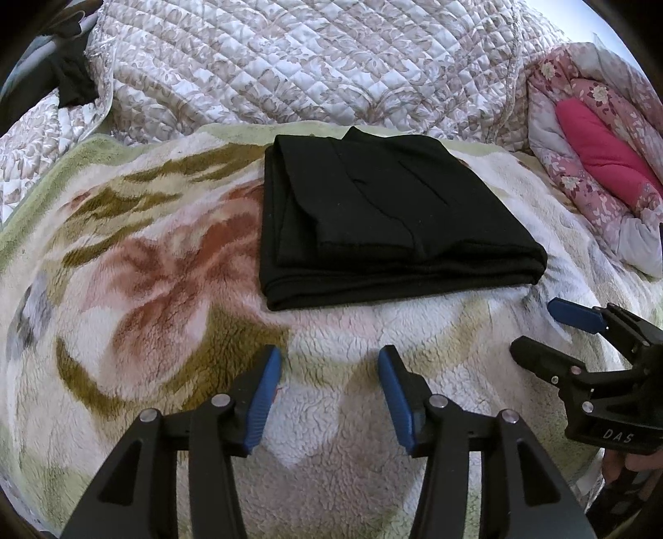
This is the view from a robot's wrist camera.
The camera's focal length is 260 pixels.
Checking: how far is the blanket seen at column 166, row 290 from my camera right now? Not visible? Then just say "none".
approximately 15.1cm
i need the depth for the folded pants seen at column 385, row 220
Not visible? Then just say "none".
approximately 13.3cm
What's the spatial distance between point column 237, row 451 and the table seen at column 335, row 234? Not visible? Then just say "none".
none
